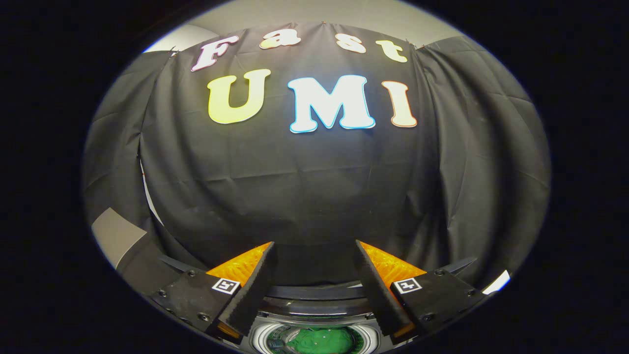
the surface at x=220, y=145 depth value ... 594 mm.
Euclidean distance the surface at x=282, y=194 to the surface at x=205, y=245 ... 598 mm.
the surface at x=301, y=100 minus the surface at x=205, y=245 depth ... -98 mm.
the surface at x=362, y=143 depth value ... 643 mm.
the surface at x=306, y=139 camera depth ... 623 mm.
